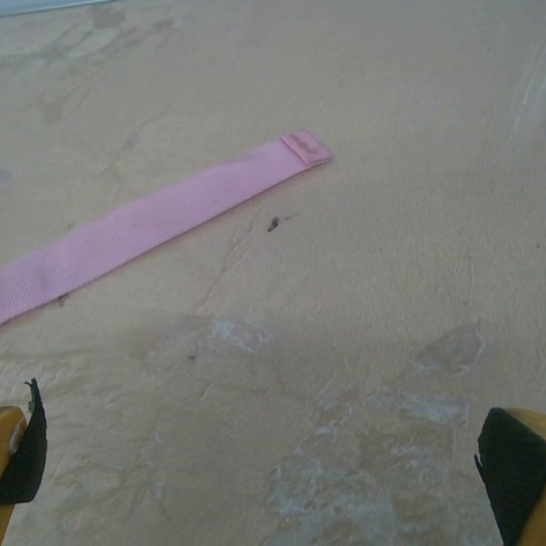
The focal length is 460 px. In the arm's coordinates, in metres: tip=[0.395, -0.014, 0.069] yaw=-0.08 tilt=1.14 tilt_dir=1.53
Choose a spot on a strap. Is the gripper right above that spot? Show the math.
Strap: pixel (117, 240)
Going straight down, the gripper lands at: (272, 491)
Gap right in the picture ≈ -0.068 m
Gap up in the picture ≈ 0.104 m
Picture right, in the arm's axes = (cos(yaw), sin(yaw)) = (cos(-0.08), sin(-0.08)) = (0.997, -0.080)
Picture up, in the arm's axes = (-sin(yaw), cos(yaw)) = (0.080, 0.997)
Move = gap right * picture right + gap up * picture up = -0.068 * (0.997, -0.080) + 0.104 * (0.080, 0.997) = (-0.059, 0.109) m
Target = tip + move = (0.395, -0.014) + (-0.059, 0.109) = (0.336, 0.095) m
Distance to move = sqrt((-0.059)^2 + 0.109^2) = 0.124 m
Lined up (within 0.02 m)? 0.124 >= 0.02, so no
